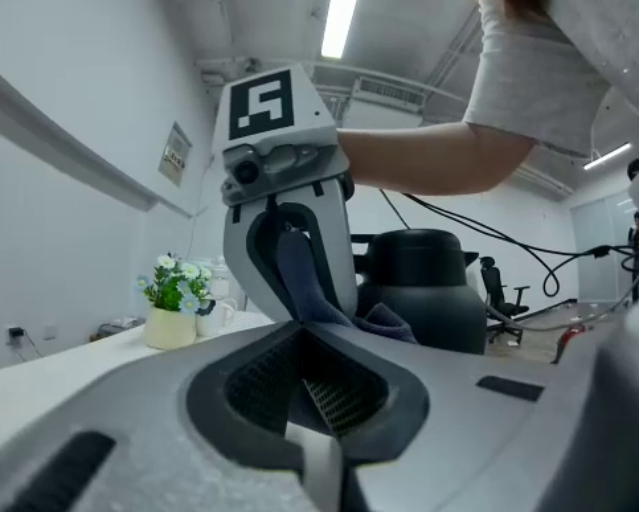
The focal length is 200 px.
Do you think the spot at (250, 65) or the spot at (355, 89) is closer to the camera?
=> The spot at (250, 65).
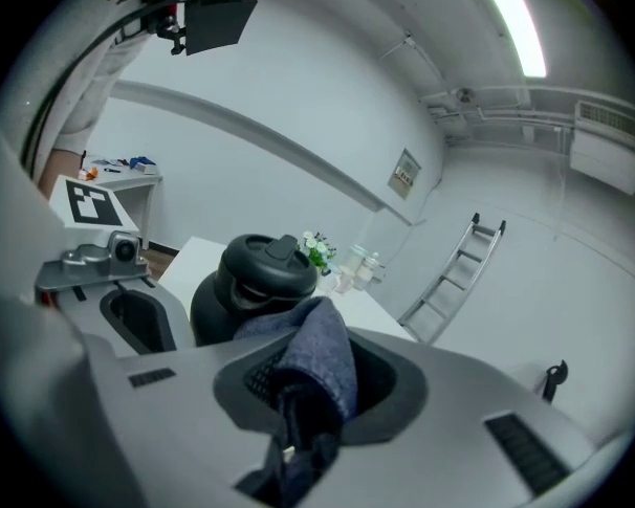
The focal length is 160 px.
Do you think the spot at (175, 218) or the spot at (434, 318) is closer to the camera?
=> The spot at (175, 218).
